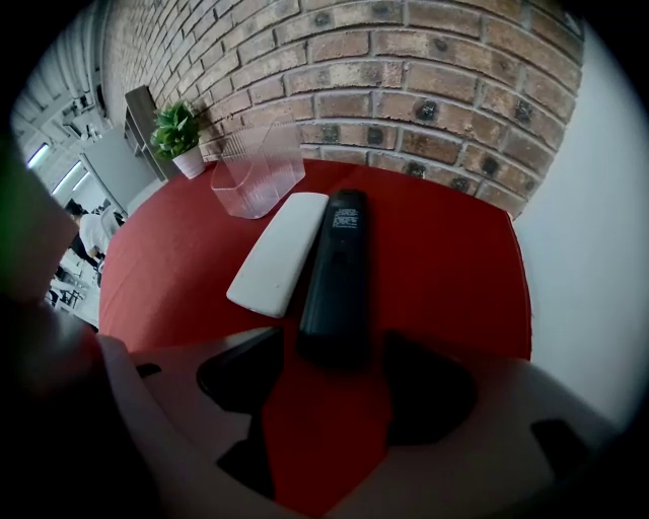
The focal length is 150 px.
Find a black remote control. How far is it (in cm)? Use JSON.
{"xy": [337, 269], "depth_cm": 12.9}
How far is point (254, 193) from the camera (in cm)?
17.8
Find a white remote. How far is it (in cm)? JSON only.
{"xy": [277, 253], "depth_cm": 15.0}
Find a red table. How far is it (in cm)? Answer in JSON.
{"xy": [446, 253], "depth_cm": 14.7}
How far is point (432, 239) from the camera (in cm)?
16.0
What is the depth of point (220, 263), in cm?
16.9
